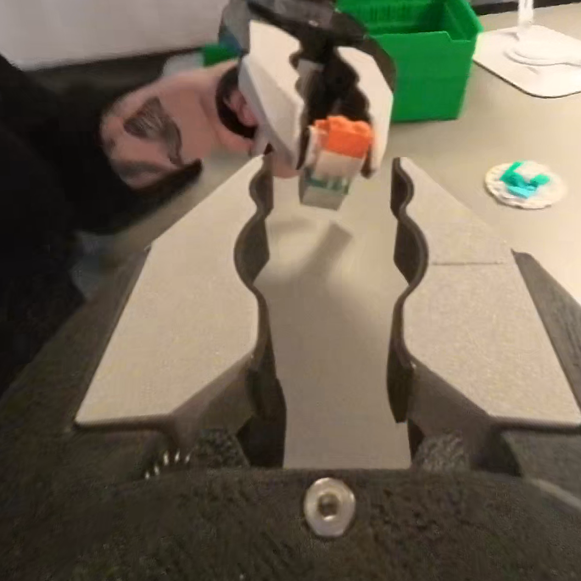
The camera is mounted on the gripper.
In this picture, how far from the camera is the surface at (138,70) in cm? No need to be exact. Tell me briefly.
Looks like 266 cm.

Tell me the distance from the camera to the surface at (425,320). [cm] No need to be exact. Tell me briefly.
About 8 cm.

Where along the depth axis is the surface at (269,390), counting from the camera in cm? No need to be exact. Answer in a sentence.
It's 28 cm away.

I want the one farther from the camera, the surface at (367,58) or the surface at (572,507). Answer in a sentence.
The more distant is the surface at (367,58).

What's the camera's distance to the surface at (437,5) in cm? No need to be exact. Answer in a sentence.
That's 52 cm.

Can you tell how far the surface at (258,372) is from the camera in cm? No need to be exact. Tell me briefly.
Somewhere near 8 cm.

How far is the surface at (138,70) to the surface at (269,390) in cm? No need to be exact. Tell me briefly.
Close to 293 cm.

